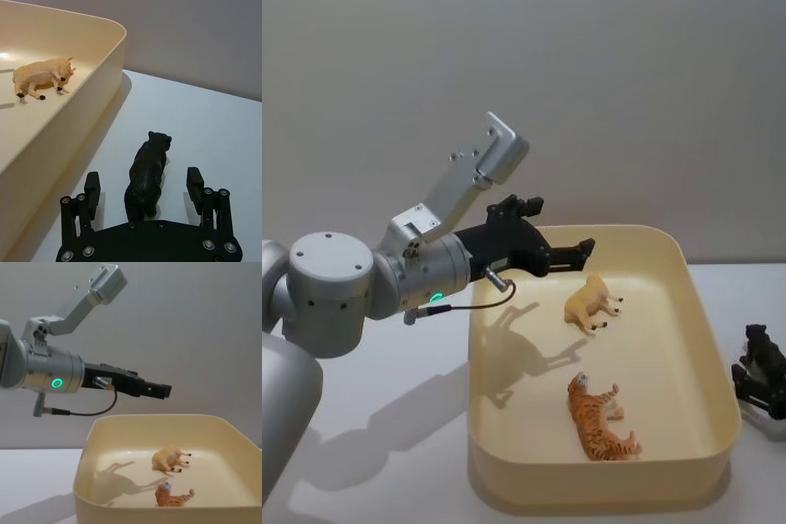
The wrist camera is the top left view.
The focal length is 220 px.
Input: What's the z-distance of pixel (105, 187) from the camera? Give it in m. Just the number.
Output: 0.204
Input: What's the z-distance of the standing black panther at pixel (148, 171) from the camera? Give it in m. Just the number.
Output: 0.159
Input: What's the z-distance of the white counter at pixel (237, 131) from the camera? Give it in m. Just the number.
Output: 0.265
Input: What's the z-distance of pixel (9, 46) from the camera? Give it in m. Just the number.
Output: 0.357
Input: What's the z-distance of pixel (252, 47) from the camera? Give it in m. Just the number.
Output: 0.274
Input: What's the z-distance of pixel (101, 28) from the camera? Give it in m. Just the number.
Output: 0.299
